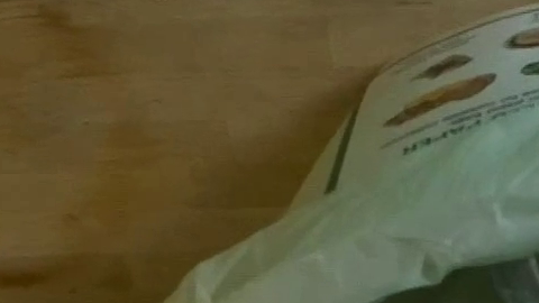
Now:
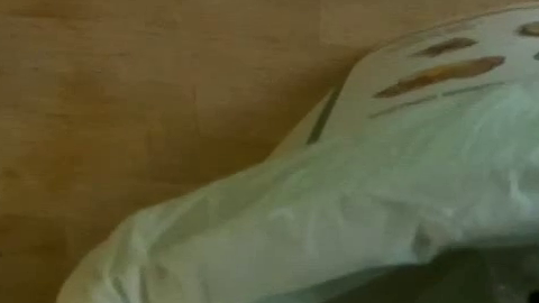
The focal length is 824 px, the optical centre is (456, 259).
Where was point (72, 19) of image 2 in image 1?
[110, 75]
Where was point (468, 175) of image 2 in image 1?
[460, 209]
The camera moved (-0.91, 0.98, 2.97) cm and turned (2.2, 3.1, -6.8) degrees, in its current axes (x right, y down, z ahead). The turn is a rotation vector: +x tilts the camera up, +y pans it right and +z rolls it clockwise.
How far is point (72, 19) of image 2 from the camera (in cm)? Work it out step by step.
Match in image 1: (110, 75)
Lens distortion: small
Corrected for the turn = (110, 75) rotated by (-2.2, -3.1, 6.8) degrees = (83, 61)
Disparity in y = 61 − 19 = 42 px
Pixels from centre = 61 − 259 = -198 px
Depth = (focal length × move down − pixels from centre × move ahead) ÷ disparity = (824 × 0.98 − (-198) × 2.97) ÷ 42 = (807.52 − (-588.06)) ÷ 42 = 1395.58 ÷ 42 = 33.2 cm
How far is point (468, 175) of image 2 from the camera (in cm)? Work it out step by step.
Match in image 1: (460, 209)
Lens distortion: small
Corrected for the turn = (460, 209) rotated by (-2.2, -3.1, 6.8) degrees = (420, 239)
Disparity in y = 239 − 175 = 64 px
Pixels from centre = 239 − 259 = -20 px
Depth = (focal length × move down − pixels from centre × move ahead) ÷ disparity = (824 × 0.98 − (-20) × 2.97) ÷ 64 = (807.52 − (-59.4)) ÷ 64 = 866.92 ÷ 64 = 13.5 cm
